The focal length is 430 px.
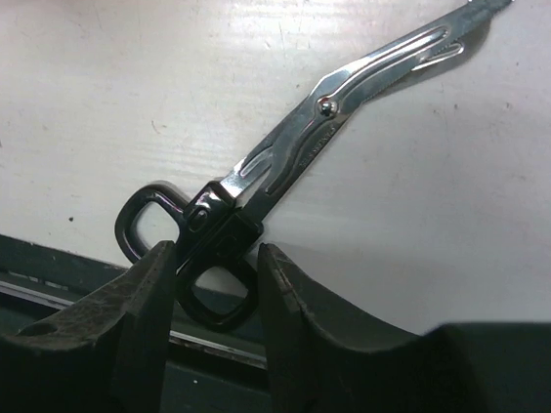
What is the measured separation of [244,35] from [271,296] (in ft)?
0.27

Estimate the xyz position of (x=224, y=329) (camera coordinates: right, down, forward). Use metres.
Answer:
(-0.020, 0.047, 0.162)

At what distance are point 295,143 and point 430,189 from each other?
1.70 inches

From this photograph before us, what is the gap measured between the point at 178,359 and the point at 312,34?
0.14 meters

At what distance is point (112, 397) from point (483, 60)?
12.3 centimetres

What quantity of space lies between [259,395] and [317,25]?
0.446ft

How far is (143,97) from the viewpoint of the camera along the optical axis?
0.476 ft

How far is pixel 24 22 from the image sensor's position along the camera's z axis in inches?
5.78

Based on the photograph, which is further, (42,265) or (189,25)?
(42,265)

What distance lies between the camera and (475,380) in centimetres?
3.3

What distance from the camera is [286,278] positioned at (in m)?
0.11

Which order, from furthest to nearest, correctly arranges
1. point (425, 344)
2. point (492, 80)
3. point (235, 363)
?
1. point (235, 363)
2. point (492, 80)
3. point (425, 344)

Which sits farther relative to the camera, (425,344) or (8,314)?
(8,314)

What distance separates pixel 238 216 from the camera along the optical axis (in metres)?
0.14

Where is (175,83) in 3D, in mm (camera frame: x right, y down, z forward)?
(-34, -42, 142)

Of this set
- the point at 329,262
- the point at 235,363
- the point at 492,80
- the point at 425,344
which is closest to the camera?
the point at 425,344

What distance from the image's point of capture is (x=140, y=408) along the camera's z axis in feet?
0.27

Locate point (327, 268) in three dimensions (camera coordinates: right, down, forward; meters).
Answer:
(0.017, 0.021, 0.148)

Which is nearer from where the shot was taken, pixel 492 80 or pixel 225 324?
pixel 492 80

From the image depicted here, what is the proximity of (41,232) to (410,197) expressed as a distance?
145 millimetres

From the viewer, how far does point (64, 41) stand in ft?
0.48

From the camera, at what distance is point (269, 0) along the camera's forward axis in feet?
0.42

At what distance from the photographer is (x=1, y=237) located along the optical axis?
0.18 metres
